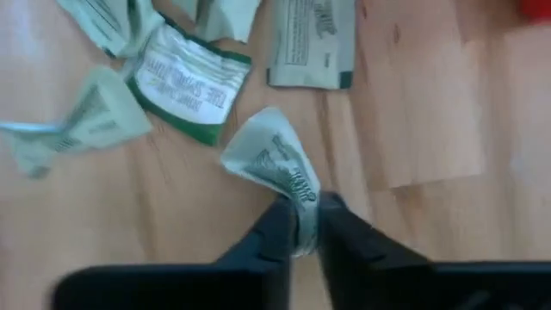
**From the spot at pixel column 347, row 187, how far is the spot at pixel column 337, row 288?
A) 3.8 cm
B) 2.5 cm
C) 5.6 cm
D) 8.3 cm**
A) 3.8 cm

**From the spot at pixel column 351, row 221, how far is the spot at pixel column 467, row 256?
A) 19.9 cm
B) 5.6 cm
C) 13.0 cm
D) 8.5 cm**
B) 5.6 cm

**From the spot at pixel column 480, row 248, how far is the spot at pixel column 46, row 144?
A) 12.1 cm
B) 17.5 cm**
B) 17.5 cm

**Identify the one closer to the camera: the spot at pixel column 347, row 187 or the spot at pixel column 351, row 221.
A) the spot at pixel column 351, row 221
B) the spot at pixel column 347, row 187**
A) the spot at pixel column 351, row 221

